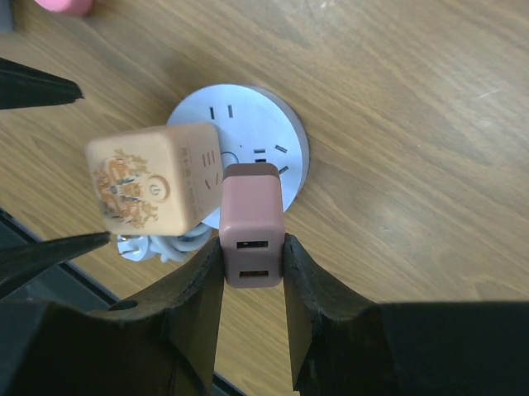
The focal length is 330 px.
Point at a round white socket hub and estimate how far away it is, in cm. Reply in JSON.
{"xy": [259, 128], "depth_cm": 20.5}
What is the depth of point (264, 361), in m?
0.324
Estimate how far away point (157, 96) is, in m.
0.249
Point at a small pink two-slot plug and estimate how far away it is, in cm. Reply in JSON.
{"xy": [252, 216], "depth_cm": 12.7}
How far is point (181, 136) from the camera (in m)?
0.169
